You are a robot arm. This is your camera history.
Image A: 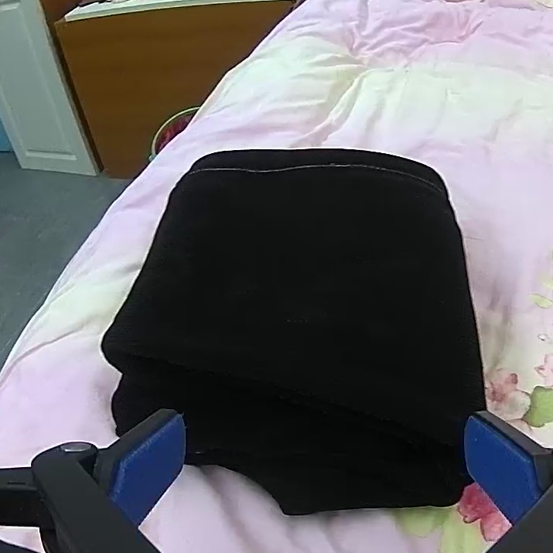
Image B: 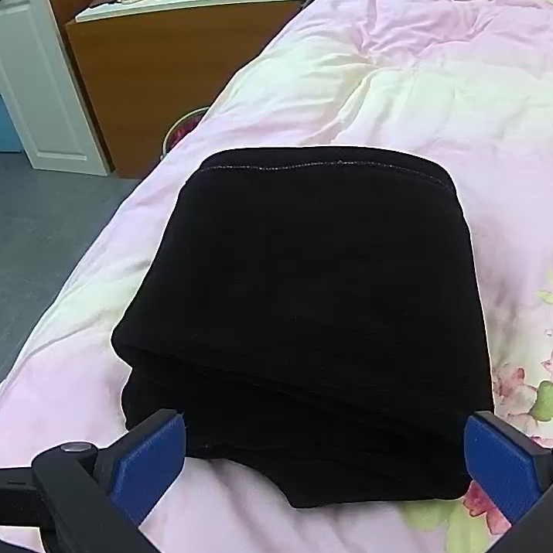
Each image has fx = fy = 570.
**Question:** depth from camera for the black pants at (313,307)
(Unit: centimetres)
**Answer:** 34.1 centimeters

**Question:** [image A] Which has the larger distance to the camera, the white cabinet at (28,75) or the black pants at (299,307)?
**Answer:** the white cabinet

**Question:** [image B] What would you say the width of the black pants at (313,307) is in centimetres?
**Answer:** 23.4 centimeters

